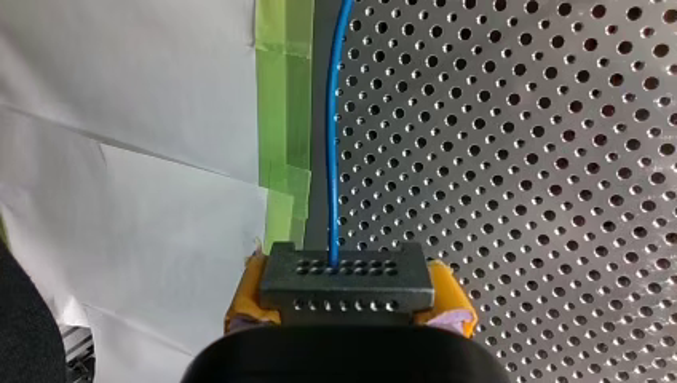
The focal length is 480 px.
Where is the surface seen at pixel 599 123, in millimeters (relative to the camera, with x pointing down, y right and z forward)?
(-55, 174, 325)

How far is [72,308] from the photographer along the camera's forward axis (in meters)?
0.652

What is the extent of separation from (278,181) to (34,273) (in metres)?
0.411

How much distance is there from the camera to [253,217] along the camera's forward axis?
1.505ft

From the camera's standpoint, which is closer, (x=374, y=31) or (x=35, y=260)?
(x=374, y=31)

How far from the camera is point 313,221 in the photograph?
43.3 cm

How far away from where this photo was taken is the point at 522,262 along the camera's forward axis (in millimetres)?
376

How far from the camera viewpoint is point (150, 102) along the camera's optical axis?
0.462 m

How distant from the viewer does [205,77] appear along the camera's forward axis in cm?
42.6

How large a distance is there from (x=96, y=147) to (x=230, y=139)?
16.4 cm

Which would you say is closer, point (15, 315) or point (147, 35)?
point (147, 35)

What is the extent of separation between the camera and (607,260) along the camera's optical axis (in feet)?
1.159

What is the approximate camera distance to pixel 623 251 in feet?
1.140

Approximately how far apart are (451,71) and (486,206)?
0.106m

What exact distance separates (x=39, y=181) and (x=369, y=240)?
1.341ft

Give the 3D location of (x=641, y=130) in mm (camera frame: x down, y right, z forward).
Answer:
(-49, 198, 318)

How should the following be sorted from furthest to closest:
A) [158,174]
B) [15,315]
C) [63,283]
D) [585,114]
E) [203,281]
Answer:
[63,283]
[15,315]
[203,281]
[158,174]
[585,114]

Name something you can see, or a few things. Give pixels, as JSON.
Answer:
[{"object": "blue cable", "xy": [332, 120]}, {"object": "black connector", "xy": [344, 280]}]
